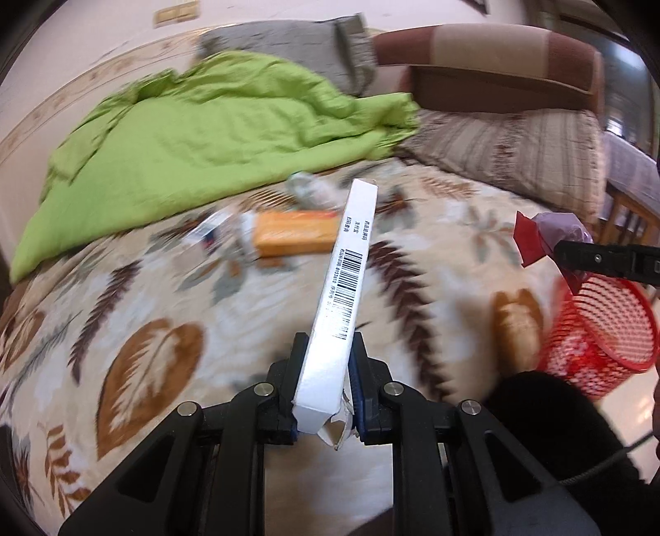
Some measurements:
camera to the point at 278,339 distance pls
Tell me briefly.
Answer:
Maybe 20.9 cm.
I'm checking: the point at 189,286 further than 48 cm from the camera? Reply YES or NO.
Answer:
NO
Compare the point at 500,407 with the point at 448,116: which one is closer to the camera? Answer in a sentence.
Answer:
The point at 500,407 is in front.
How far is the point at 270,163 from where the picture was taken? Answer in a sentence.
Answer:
It's roughly 52.9 cm from the lens.
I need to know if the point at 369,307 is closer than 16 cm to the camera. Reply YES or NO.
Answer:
NO
